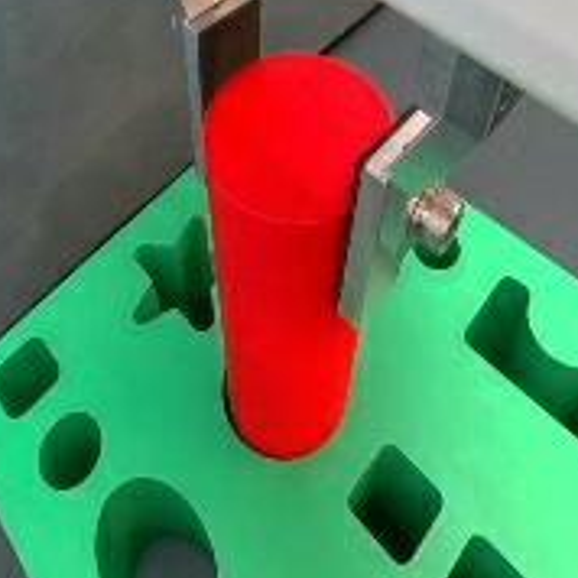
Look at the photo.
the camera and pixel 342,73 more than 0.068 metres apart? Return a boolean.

true

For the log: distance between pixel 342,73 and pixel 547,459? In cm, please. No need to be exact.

about 13 centimetres

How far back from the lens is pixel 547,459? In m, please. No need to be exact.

about 0.19 metres

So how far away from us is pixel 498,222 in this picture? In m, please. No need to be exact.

about 0.32 metres

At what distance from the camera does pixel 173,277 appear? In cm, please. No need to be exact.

about 26 centimetres

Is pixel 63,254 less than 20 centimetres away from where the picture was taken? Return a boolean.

false

